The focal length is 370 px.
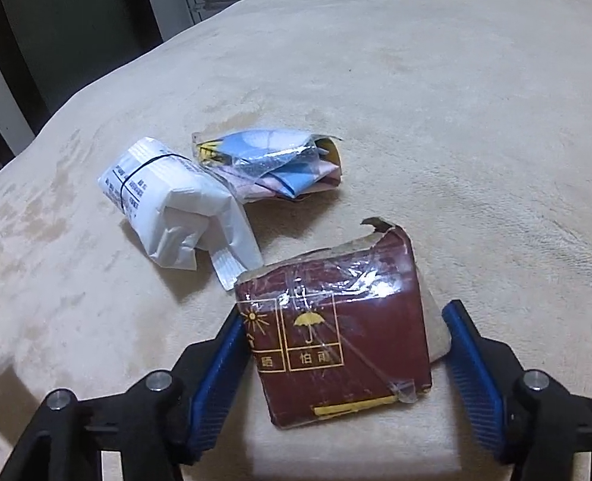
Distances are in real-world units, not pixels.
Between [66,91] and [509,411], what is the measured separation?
5.159ft

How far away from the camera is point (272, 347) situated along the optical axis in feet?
0.339

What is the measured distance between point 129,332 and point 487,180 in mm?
167

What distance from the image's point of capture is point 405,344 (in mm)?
96

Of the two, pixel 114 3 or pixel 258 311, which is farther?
pixel 114 3

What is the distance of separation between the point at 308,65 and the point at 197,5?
3.864 ft

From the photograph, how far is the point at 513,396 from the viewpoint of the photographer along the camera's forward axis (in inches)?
2.60

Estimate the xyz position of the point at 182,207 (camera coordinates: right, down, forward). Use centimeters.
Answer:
(-3.8, -1.0, 11.7)

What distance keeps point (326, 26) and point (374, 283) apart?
28.2cm

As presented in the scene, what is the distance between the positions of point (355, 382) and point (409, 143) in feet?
0.385

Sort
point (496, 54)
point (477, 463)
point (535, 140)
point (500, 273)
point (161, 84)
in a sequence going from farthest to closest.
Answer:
point (161, 84)
point (496, 54)
point (535, 140)
point (500, 273)
point (477, 463)

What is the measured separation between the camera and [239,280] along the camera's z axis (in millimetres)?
113

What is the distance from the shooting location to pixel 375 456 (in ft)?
0.312

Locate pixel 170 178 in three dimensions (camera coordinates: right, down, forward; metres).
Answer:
(-0.044, -0.021, 0.119)

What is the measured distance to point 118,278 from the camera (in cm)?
16.0

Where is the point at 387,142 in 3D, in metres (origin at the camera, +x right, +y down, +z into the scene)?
(0.044, -0.048, 0.169)

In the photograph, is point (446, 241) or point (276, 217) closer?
point (446, 241)

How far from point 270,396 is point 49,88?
1490mm

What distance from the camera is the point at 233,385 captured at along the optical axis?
96mm

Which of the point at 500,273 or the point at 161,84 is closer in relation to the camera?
the point at 500,273

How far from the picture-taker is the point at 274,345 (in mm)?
103

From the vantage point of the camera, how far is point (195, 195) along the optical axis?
0.118m

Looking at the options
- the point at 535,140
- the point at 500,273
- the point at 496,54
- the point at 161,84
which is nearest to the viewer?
the point at 500,273
